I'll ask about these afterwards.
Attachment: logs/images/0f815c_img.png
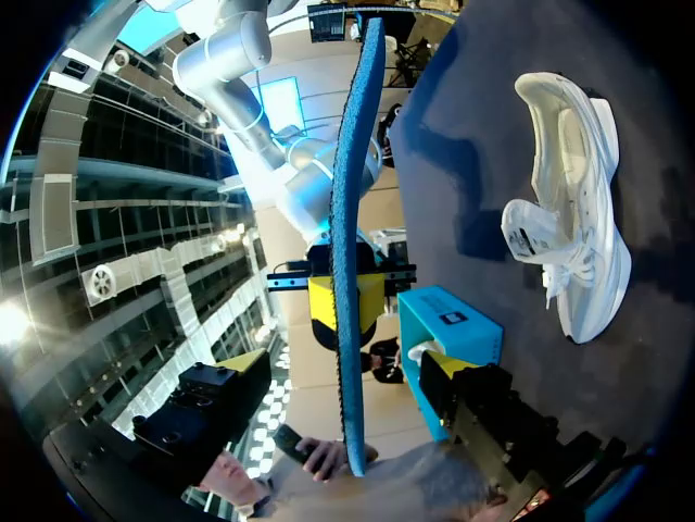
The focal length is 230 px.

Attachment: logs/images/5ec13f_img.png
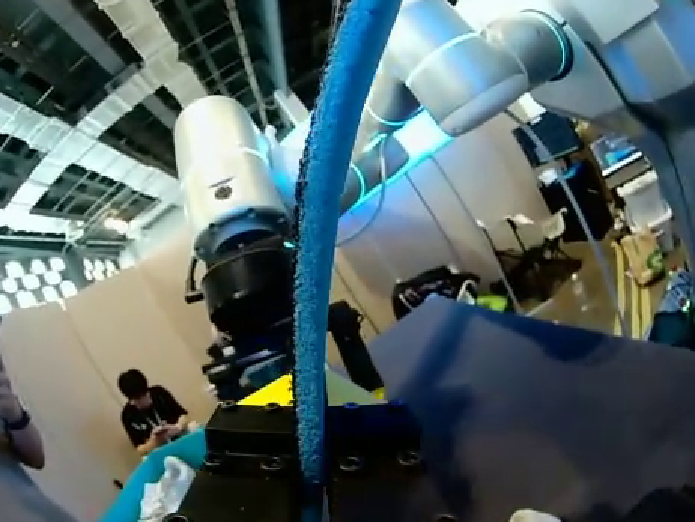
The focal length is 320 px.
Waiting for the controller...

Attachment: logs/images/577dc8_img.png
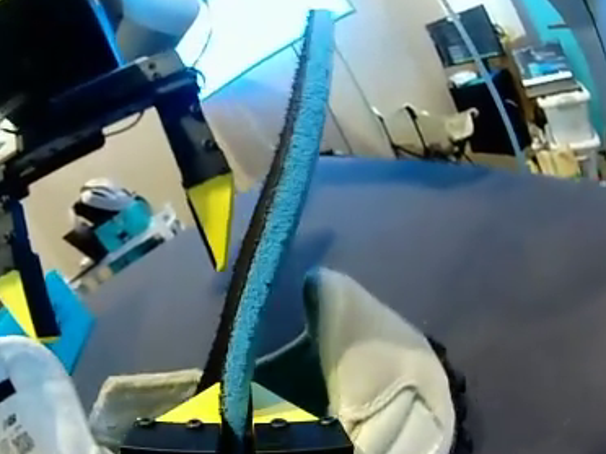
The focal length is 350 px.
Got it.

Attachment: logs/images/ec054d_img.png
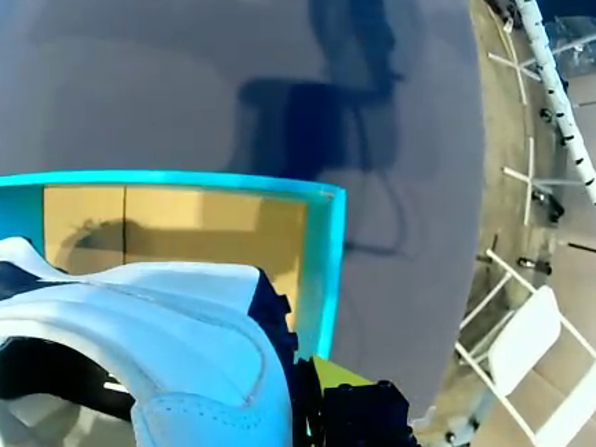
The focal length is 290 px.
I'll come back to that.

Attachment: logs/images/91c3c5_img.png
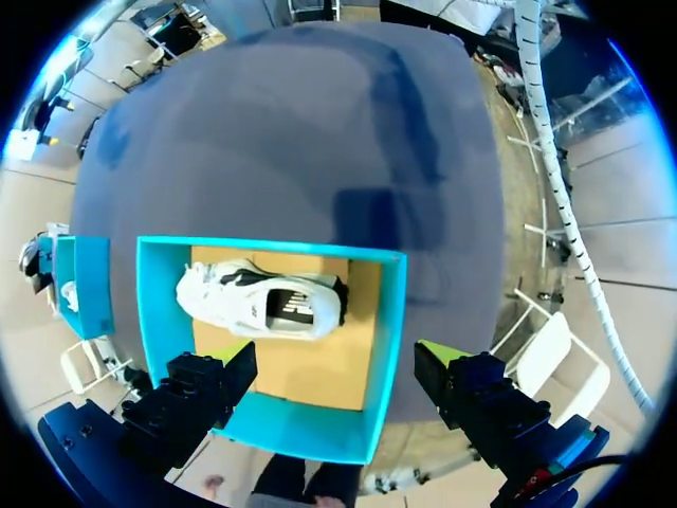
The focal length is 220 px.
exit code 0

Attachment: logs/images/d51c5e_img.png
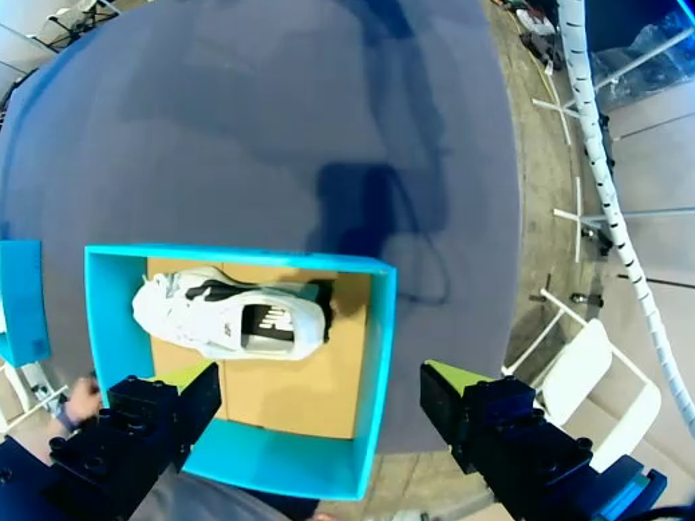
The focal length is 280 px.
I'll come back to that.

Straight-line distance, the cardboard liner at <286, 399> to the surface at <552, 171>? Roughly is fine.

Somewhere around 156cm.

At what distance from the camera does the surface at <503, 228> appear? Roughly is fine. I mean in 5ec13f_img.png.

Depth: 190cm.

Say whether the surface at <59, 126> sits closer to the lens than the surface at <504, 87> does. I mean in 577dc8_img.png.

yes

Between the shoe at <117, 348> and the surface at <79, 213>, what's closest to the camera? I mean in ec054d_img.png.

The shoe at <117, 348> is in front.

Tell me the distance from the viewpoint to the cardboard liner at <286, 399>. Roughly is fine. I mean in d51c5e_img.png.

Maybe 39cm.

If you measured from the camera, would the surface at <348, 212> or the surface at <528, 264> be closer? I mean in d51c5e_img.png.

It's the surface at <348, 212>.

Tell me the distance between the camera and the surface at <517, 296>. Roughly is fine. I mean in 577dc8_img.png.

Approximately 20cm.

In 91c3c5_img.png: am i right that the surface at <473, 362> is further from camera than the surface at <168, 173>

no

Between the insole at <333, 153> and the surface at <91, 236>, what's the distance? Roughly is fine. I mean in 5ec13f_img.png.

About 760cm, straight-line.

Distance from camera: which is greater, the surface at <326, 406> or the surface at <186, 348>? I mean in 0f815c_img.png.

It would be the surface at <186, 348>.

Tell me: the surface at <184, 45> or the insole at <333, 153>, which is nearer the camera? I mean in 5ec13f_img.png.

Going with the insole at <333, 153>.

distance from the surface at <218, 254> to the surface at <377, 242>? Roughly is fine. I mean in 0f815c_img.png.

That's roughly 515cm.

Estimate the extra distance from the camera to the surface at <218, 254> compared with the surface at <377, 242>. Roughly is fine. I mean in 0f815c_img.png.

About 351cm further away.

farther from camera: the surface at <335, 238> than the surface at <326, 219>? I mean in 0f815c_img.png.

no

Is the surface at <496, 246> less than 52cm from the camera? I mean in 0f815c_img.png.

yes

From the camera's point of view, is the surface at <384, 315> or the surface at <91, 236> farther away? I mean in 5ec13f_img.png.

The surface at <91, 236>, by depth.

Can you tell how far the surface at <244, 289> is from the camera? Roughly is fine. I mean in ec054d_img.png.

About 11cm.

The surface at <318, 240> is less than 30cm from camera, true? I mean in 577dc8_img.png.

no

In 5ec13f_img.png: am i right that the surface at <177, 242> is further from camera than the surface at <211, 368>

yes

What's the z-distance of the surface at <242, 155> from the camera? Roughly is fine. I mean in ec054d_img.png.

Its depth is about 31cm.

